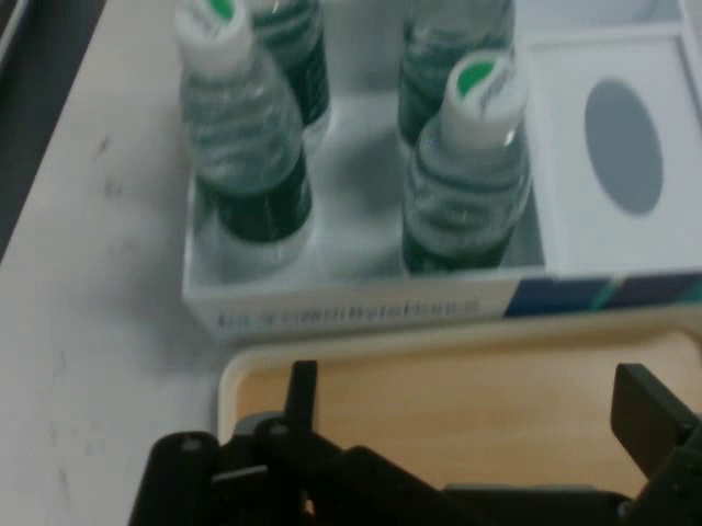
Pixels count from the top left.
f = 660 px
From the box wall @ (351, 312) to the tray @ (439, 384) it is 7.1 cm.
Relative to the camera, the point at (207, 80) sits at a depth of 28.9 cm.
The distance from the camera to the tray @ (439, 384) comes out to 39.9 cm.
The camera sees the box wall @ (351, 312) at a depth of 38.2 cm.
The range from the camera to the point at (575, 452) is 38.1 cm.
Relative to the camera, the point at (442, 356) sits at a depth of 40.5 cm.
The Euclidean distance from the point at (26, 313) to the point at (108, 231) measures 7.3 cm.
